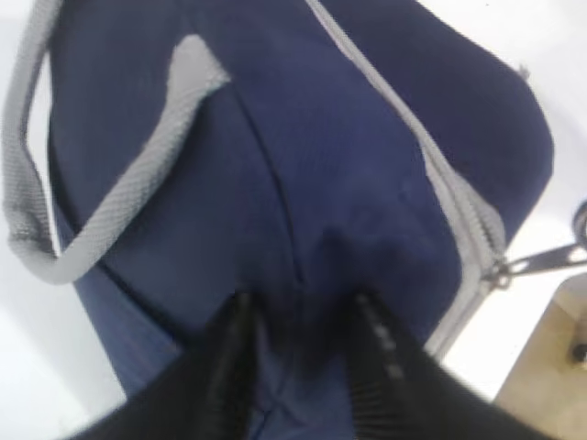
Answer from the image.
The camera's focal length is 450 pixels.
How much further from the lens than the point at (315, 404) is the point at (560, 104)?
A: 0.61 m
B: 1.72 m
C: 1.02 m
D: 0.36 m
Answer:
D: 0.36 m
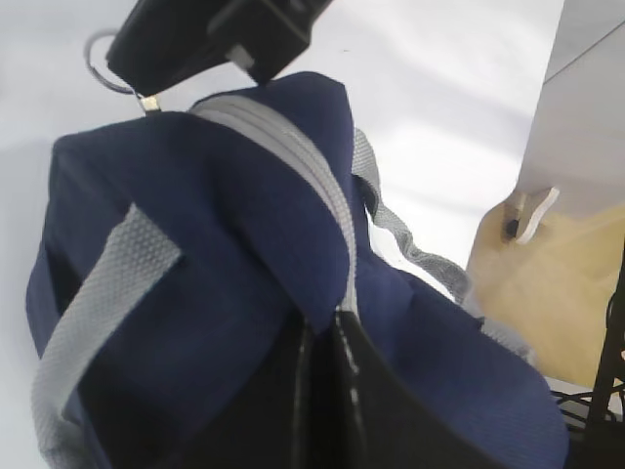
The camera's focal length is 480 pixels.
How much further from the lens than the point at (397, 155) is the point at (583, 360)?
A: 0.89 m
B: 0.45 m
C: 0.22 m
Answer:
A: 0.89 m
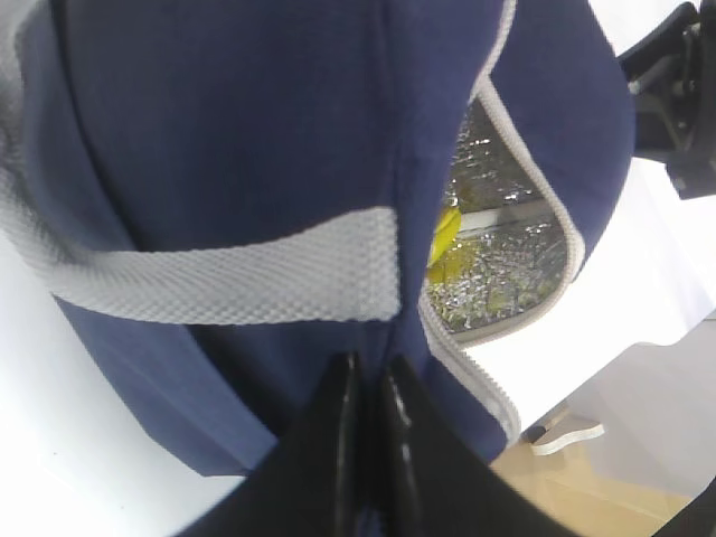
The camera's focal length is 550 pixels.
How much further from the lens than the point at (328, 444) is the point at (578, 401)?
A: 0.60 m
B: 1.26 m
C: 0.29 m
D: 0.14 m
Answer:
B: 1.26 m
